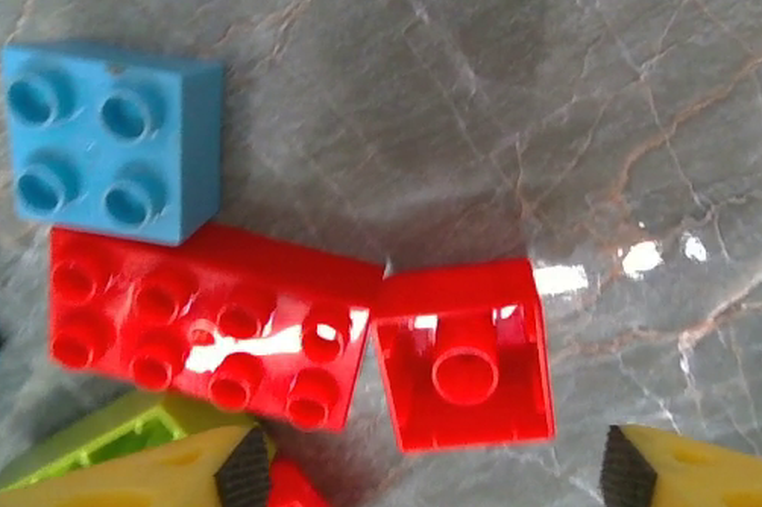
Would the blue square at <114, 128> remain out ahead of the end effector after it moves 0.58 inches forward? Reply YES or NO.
YES.
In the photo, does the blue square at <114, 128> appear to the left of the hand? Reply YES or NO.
YES.
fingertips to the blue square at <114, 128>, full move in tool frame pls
Left: 2.2 inches, up: 1.7 inches, forward: 1.2 inches.
